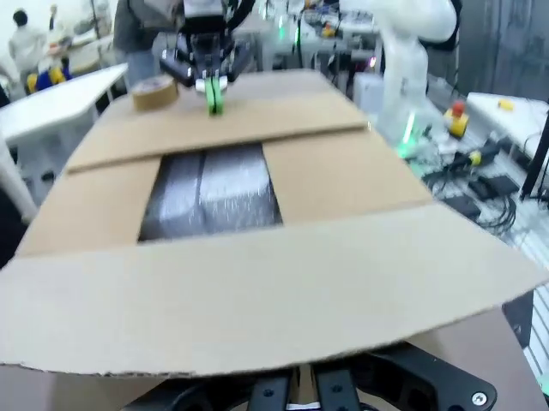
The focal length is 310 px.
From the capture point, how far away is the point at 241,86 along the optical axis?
0.748 meters

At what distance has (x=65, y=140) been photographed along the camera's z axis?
8.173 feet

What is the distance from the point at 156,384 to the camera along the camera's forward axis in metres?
0.224

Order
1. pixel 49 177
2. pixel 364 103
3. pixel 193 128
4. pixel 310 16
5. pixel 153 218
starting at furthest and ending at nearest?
1. pixel 310 16
2. pixel 364 103
3. pixel 49 177
4. pixel 193 128
5. pixel 153 218

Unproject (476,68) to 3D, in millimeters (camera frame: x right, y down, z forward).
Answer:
(2280, -1587, 2700)

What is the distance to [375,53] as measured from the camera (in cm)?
200.0

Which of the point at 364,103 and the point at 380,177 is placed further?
the point at 364,103

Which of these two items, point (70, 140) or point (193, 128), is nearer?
point (193, 128)

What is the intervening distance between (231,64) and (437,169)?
0.565m

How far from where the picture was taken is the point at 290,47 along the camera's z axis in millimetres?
1888

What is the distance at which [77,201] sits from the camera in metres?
0.245

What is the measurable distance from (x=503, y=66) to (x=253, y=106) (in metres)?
3.448

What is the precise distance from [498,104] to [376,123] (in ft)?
1.708

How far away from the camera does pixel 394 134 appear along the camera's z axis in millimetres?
746

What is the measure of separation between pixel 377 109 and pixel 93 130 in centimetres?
186.5

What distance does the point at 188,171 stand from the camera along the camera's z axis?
1.041ft

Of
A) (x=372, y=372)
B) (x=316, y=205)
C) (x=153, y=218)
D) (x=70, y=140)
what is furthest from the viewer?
(x=70, y=140)

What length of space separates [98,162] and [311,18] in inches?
97.93

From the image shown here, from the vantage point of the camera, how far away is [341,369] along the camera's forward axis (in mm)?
84

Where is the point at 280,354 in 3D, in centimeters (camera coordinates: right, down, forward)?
(0.2, 4.9, 9.7)

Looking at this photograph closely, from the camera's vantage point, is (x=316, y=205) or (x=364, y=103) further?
(x=364, y=103)

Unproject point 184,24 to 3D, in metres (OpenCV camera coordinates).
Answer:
(-0.114, -0.238, 0.340)

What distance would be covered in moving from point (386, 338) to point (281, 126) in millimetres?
258
